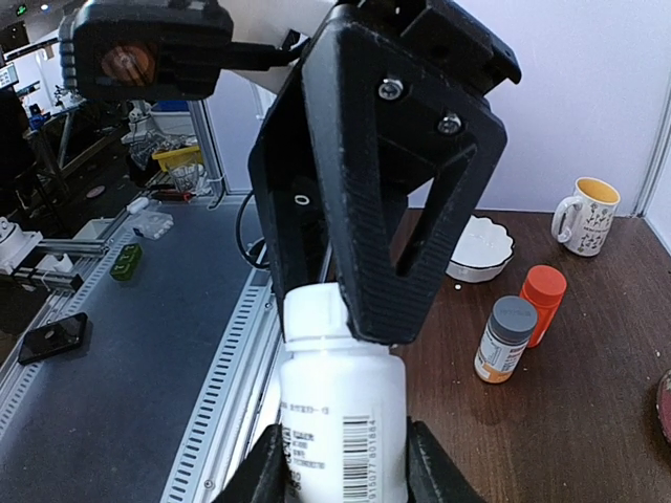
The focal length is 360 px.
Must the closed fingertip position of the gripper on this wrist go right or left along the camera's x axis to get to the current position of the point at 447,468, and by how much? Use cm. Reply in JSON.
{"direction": "right", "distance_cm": 2.2}

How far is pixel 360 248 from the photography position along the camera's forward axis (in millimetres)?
76

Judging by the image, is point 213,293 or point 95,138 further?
point 95,138

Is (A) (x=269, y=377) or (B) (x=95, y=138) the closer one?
(A) (x=269, y=377)

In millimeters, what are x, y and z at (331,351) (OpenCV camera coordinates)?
(-2, 23, 76)

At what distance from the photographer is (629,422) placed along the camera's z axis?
30.7cm

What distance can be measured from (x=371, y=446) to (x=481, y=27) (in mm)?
122

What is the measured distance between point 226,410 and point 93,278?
445 millimetres

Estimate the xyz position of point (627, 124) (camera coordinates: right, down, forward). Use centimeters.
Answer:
(61.0, -26.5, 55.2)

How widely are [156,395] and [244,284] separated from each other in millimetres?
229

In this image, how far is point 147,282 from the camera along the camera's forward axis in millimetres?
587

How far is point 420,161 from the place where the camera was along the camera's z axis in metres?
0.111

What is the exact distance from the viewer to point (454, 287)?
52.5 centimetres

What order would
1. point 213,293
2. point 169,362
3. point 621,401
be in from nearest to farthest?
point 621,401
point 169,362
point 213,293

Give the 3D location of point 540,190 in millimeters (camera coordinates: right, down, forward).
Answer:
(436, -128, 686)

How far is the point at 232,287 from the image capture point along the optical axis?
562mm

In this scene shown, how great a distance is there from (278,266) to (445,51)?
0.272 feet

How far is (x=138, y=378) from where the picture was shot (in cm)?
42.9

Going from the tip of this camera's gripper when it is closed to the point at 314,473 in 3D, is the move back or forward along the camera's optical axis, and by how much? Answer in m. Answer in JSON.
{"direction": "back", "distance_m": 0.024}

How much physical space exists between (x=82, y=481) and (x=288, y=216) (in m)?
0.475

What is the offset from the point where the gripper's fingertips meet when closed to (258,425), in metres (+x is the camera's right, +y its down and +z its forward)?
(-0.099, 0.155, 0.286)

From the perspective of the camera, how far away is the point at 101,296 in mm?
568

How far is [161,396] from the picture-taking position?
0.409 m

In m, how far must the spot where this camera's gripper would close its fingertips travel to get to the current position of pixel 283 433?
0.023

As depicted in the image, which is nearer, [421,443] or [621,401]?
[421,443]

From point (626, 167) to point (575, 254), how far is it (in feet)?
0.976

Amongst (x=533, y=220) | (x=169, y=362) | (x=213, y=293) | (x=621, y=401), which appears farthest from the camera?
(x=533, y=220)
